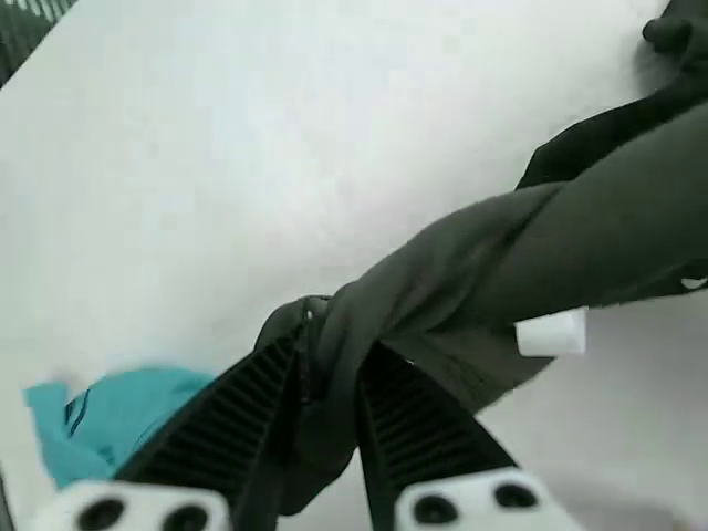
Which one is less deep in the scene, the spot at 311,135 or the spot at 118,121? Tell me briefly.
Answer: the spot at 311,135
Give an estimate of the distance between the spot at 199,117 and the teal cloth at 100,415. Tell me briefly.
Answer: Roughly 226mm in a straight line.
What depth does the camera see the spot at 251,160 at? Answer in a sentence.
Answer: The camera is 353mm from the spot at 251,160.
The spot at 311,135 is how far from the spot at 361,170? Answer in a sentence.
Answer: I'd say 46mm.
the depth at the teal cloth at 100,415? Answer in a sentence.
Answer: I'd estimate 353mm.
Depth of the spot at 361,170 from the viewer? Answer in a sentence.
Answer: I'd say 315mm.
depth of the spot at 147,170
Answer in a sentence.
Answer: It's roughly 397mm from the lens.
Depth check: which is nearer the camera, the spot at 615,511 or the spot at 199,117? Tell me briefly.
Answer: The spot at 615,511, it seems.
